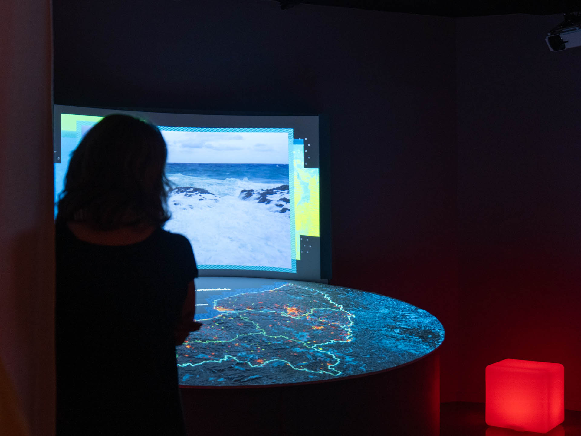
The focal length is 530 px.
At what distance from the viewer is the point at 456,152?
13.8ft

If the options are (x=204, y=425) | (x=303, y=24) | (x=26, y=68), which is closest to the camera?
(x=26, y=68)

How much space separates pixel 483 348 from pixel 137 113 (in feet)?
10.3

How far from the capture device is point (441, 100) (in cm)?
418

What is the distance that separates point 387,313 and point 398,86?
6.99ft

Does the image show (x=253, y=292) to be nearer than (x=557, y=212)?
Yes

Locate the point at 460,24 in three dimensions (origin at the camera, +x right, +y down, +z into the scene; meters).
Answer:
(1.35, -1.54, 4.17)

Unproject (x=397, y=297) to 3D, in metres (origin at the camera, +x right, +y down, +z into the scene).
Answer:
(0.84, 0.62, 4.13)

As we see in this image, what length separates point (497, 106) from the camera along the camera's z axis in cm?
410

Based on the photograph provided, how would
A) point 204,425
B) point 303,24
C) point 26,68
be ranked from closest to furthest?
point 26,68, point 204,425, point 303,24

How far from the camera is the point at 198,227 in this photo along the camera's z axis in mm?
3715

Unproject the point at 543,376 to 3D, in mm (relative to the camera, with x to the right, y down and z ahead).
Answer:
(1611, 1011, 3352)

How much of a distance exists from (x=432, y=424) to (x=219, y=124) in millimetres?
2440

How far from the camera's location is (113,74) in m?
3.47

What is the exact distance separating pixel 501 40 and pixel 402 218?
1.58m

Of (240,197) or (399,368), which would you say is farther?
(240,197)

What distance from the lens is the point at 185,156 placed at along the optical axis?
3.71 m

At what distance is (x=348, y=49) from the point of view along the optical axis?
3994 mm

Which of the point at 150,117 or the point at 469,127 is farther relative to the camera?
the point at 469,127

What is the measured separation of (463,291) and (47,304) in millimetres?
3826

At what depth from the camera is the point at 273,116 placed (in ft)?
12.3

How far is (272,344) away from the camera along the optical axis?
6.92 feet

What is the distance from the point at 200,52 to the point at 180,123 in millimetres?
523
